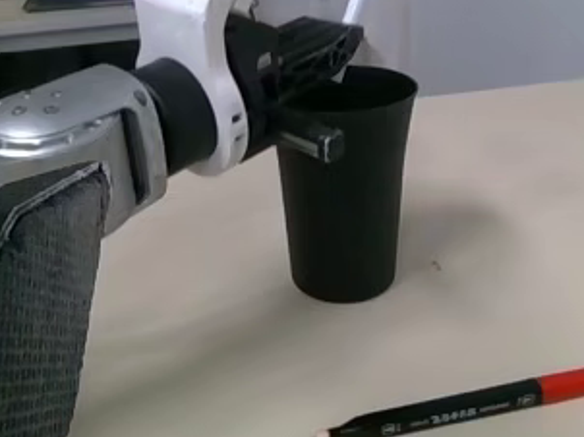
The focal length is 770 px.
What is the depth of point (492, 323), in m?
0.386
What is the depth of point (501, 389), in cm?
33.3
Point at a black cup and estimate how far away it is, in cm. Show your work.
Pixel: (341, 203)
Opposite edges: (282, 176), (401, 190)
Span in the image = √((401 − 282)² + (190 − 176)²) = 120 px
True span ≈ 6.2 cm
Depth = focal length × true span ÷ span in the image = 770 × 6.2 ÷ 120 = 39.8 cm
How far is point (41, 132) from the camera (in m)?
0.259
